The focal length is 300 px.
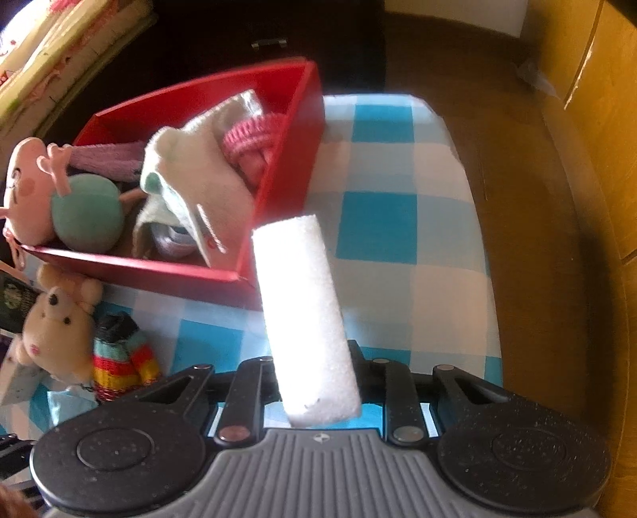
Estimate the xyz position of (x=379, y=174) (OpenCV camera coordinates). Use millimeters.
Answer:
(46, -80, 219)

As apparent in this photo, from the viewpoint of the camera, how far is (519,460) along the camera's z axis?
0.04 m

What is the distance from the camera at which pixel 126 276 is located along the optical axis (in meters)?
0.18

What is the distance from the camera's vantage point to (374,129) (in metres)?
0.24

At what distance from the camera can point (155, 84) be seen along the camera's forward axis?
1.770ft

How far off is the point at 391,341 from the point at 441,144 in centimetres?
17.0

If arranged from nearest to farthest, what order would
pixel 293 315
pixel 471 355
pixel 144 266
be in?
pixel 293 315
pixel 144 266
pixel 471 355

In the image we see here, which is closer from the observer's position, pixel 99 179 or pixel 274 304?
pixel 274 304

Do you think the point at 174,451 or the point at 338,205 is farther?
the point at 338,205

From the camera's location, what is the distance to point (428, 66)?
665mm

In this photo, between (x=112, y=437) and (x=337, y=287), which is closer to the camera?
(x=112, y=437)

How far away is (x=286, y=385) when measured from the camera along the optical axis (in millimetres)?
77

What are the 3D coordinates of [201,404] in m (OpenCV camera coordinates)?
(-0.033, 0.035, 0.072)

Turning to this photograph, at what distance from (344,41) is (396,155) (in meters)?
0.50

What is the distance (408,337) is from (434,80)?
784mm

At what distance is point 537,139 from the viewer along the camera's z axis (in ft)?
1.75

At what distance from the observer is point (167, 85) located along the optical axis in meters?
0.58

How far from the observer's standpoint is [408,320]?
0.18 meters

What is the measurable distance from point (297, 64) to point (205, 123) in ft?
0.29

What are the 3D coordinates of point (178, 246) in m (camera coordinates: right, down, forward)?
(-0.098, -0.021, 0.188)

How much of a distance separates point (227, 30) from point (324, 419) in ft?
2.57

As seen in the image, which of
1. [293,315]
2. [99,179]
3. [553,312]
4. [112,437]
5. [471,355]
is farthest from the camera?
[553,312]

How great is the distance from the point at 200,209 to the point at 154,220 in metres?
0.04
